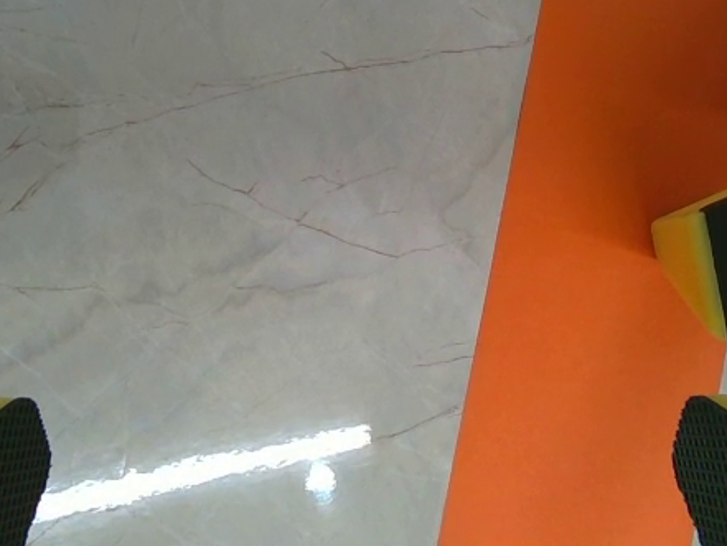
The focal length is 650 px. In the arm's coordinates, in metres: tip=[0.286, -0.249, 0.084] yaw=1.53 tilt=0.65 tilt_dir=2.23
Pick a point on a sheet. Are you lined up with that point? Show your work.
Sheet: pixel (610, 282)
Going straight down, the gripper lands at: (212, 325)
Error right in the image: about 0.127 m
Error up in the image: about -0.003 m
Image right, in the arm's axes = (cos(yaw), sin(yaw)) = (cos(1.53), sin(1.53)) = (0.041, 0.999)
Image up, in the arm's axes = (-sin(yaw), cos(yaw)) = (-0.999, 0.041)
Move = error right * image right + error up * image up = 0.127 * (0.041, 0.999) + (-0.003) * (-0.999, 0.041) = (0.008, 0.127) m
Target = tip + move = (0.286, -0.249) + (0.008, 0.127) = (0.294, -0.122) m
Length of the move = sqrt(0.008^2 + 0.127^2) = 0.127 m
Lined up (within 0.02 m)? 0.127 >= 0.02, so no
